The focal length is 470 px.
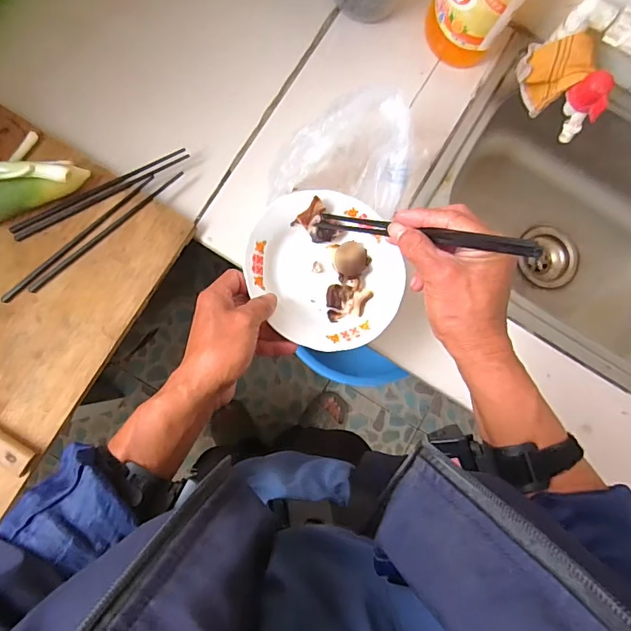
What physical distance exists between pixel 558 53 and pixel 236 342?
0.572 m

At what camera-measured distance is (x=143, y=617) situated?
6.65 inches

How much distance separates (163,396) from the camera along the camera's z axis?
0.373 metres

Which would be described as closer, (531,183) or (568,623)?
(568,623)

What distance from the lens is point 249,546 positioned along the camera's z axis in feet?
0.685

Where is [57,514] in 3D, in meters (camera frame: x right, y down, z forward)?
(-0.183, 0.140, 0.315)

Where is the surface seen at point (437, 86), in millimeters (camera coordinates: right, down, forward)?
(173, -332, 686)

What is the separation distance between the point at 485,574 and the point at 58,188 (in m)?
0.586

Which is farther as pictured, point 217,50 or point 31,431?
point 217,50

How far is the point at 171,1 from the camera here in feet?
2.364

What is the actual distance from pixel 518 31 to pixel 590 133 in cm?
19.8

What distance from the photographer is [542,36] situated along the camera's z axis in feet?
2.269

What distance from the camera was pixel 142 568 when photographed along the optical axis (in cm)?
18.2

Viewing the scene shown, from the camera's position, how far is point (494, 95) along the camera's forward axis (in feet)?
2.264

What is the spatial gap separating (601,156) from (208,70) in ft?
2.211

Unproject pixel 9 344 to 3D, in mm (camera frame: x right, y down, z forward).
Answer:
(-371, 35, 535)

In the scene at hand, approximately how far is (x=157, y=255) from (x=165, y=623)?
1.560 feet

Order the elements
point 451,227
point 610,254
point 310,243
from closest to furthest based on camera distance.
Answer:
1. point 451,227
2. point 310,243
3. point 610,254

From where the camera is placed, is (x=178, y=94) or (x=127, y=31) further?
(x=178, y=94)

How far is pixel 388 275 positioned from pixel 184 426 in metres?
0.273

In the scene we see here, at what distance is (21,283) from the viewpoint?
0.547 metres

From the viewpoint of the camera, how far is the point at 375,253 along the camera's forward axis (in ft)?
1.731

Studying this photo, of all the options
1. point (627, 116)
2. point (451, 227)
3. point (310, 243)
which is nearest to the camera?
point (451, 227)
